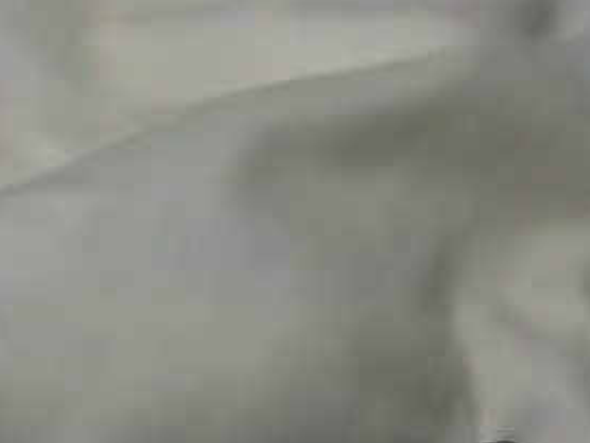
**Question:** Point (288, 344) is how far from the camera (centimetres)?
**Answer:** 11.0cm

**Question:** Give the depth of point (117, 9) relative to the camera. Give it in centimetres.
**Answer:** 16.9cm

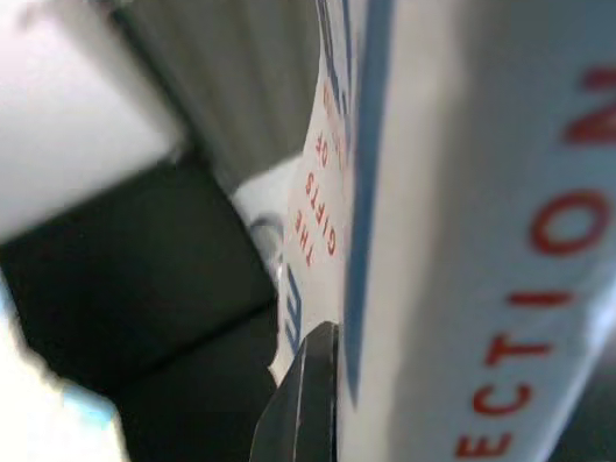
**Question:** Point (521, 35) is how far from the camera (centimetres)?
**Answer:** 3.2cm

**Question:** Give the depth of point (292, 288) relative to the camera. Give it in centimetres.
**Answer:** 15.9cm

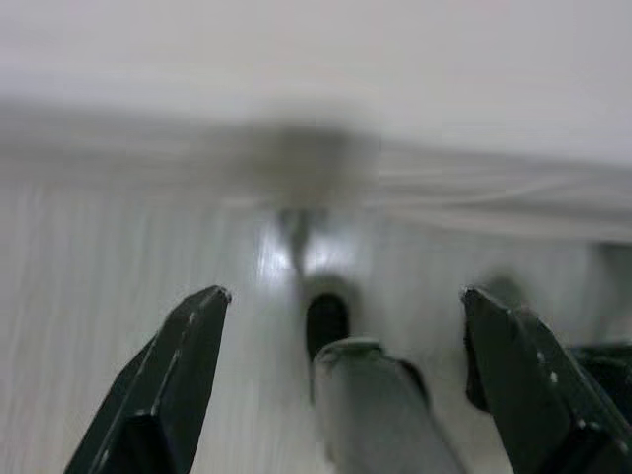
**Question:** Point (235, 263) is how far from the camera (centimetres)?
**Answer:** 63.0cm

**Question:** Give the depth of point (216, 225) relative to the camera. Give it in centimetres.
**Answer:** 62.6cm

